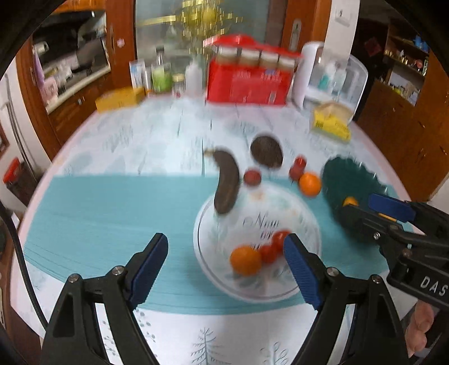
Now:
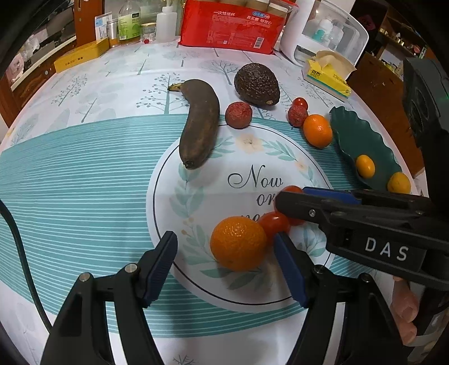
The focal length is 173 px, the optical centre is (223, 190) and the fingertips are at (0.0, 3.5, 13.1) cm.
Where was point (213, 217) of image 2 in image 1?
[232, 245]
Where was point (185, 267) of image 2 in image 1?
[215, 272]
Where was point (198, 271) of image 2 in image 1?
[222, 275]
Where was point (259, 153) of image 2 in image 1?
[265, 204]
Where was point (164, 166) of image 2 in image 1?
[204, 212]
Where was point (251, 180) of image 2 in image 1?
[258, 223]
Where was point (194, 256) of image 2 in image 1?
[221, 266]
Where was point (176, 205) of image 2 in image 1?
[211, 237]
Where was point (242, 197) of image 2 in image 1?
[251, 233]
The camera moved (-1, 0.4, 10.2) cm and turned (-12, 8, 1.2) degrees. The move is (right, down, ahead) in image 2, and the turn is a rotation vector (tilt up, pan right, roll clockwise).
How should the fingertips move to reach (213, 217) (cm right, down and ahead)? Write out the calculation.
In image 1: (232, 245)
Lens distortion: too large to triangulate
Depth by eye ≈ 14.2 cm
Right of the camera = (x - centre x) · depth / focal length = (213 - 223) · 14.2 / 173 = -0.8 cm
Down from the camera = (y - centre y) · depth / focal length = (217 - 190) · 14.2 / 173 = 2.2 cm
Offset = (right, down, depth) - fingertips = (-0.8, 2.2, 14.2) - (0.0, 3.5, 13.1) = (-0.8, -1.3, 1.1) cm
Would closing now pinch that exact spot? maybe
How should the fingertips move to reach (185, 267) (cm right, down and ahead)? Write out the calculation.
In image 1: (215, 272)
Lens distortion: too large to triangulate
Depth by eye ≈ 11.9 cm
Right of the camera ≈ -2.9 cm
Down from the camera ≈ 5.8 cm
Offset = (right, down, depth) - fingertips = (-2.9, 5.8, 11.9) - (0.0, 3.5, 13.1) = (-2.9, 2.3, -1.2) cm
Would closing now pinch that exact spot? no
